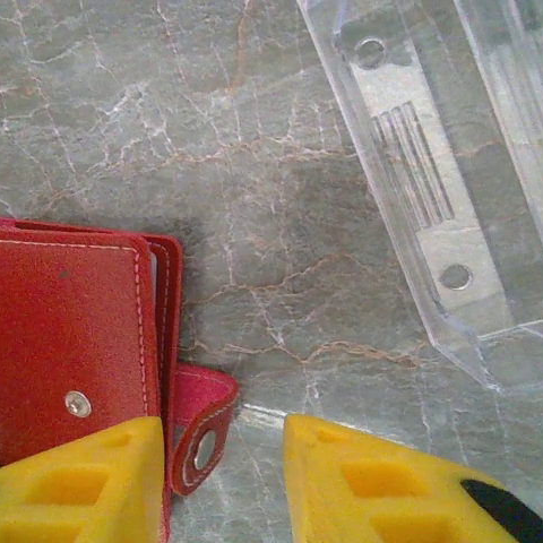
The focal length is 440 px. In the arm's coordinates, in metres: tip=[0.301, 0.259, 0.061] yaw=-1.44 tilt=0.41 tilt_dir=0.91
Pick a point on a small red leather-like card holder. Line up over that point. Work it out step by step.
Small red leather-like card holder: at (68, 310)
Spot straight below the gripper: (263, 360)
Error right in the image ≈ -0.051 m
Error up in the image ≈ 0.018 m
Image right, in the arm's axes = (cos(yaw), sin(yaw)) = (cos(-1.44), sin(-1.44)) = (0.130, -0.991)
Image up, in the arm's axes = (-sin(yaw), cos(yaw)) = (0.991, 0.130)
Move = error right × image right + error up × image up = -0.051 × (0.130, -0.991) + 0.018 × (0.991, 0.130) = (0.011, 0.053) m
New position = tip + move = (0.301, 0.259) + (0.011, 0.053) = (0.312, 0.312) m
Length of the move = √(0.011² + 0.053²) = 0.054 m
Already lined up (within 0.02 m)? 0.054 ≥ 0.02, so no
